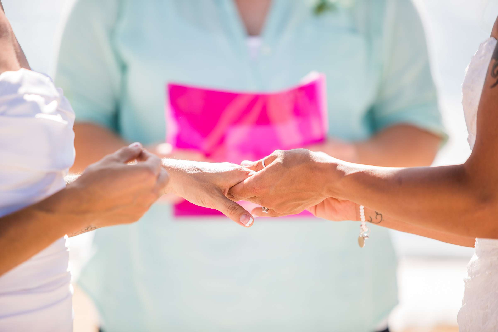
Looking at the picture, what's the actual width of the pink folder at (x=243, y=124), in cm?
Something like 25.0 cm.
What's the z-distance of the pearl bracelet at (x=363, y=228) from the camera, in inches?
That's 36.6 in.
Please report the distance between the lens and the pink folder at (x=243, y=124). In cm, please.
About 103.6 cm from the camera.
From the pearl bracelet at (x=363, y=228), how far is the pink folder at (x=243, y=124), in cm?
Straight line: 24.8 cm.
